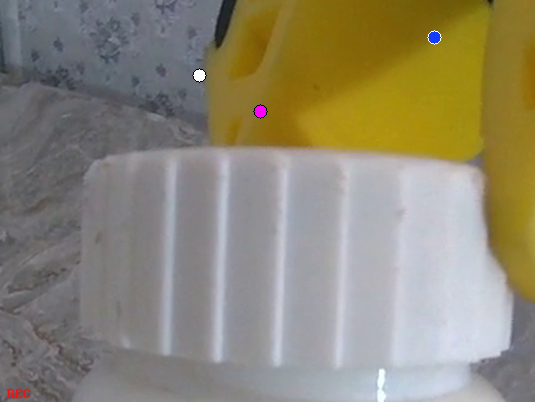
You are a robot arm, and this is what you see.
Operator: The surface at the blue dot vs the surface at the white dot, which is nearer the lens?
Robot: the surface at the blue dot
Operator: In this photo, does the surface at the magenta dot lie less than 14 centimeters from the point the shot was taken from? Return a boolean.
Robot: true
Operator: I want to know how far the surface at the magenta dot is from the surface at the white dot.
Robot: 61.8 centimeters
